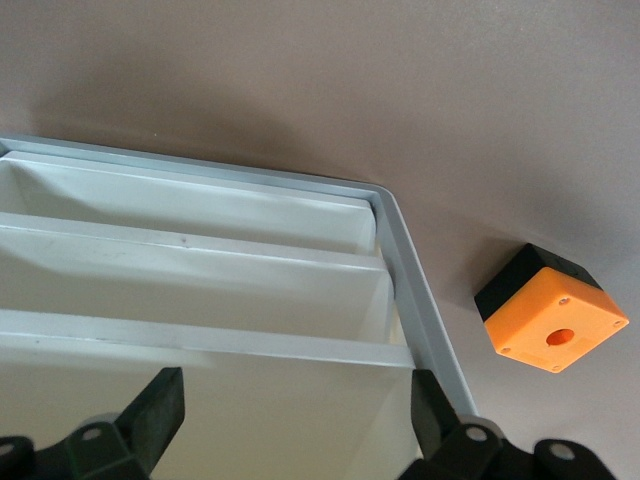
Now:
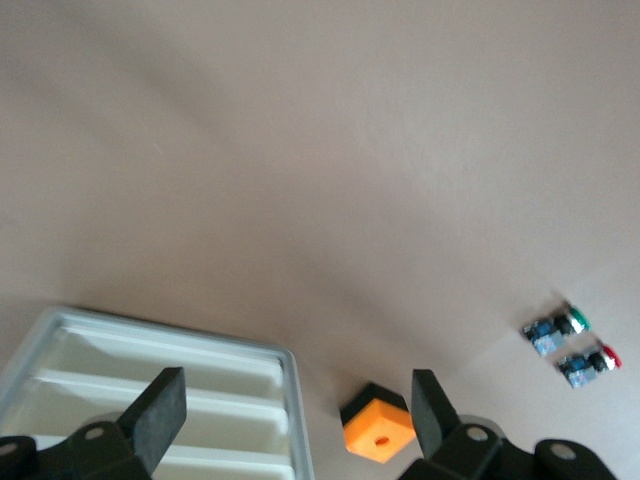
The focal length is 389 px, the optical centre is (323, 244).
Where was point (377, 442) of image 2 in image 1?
[550, 339]
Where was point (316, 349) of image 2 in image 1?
[433, 185]
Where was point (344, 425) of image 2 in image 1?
[487, 318]
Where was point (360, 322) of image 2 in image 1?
[514, 120]
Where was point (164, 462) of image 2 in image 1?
[150, 351]
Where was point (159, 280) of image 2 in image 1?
[142, 61]
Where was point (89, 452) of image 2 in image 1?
on the gripper
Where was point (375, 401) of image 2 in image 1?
[545, 272]
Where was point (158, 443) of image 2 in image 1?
on the gripper
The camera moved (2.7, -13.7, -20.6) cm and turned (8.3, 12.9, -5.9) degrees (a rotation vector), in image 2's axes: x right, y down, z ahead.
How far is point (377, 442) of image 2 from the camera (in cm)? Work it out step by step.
Match in image 1: (550, 339)
Lens distortion: small
Without the rotation = (550, 339) rotated by (-8.3, -12.9, 5.9) degrees = (440, 407)
Disparity in x = 440 - 377 = 63 px
Pixels from centre = 440 - 323 = 117 px
Depth = (focal length × move right - pixels from centre × move ahead) / disparity = (389 × 2.7 - 117 × (-20.6)) / 63 = (1050.3 - (-2410.2)) / 63 = 3460.5 / 63 = 54.9 cm
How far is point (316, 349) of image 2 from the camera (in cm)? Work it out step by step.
Match in image 1: (433, 185)
Lens distortion: small
Without the rotation = (433, 185) rotated by (-8.3, -12.9, 5.9) degrees = (344, 250)
Disparity in y = 250 - 349 = -99 px
Pixels from centre = 250 - 244 = 6 px
Depth = (focal length × move down - pixels from centre × move ahead) / disparity = (389 × (-13.7) - 6 × (-20.6)) / (-99) = (-5329.3 - (-123.6)) / (-99) = -5205.7 / (-99) = 52.6 cm
